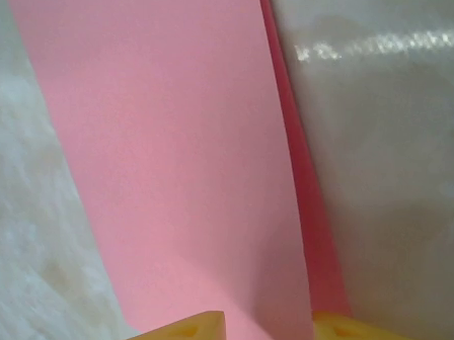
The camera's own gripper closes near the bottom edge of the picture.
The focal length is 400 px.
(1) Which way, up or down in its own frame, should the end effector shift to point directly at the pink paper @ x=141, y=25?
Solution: up
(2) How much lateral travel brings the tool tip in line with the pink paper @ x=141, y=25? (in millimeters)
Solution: 32 mm to the left
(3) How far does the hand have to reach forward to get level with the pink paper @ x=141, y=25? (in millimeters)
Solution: 39 mm
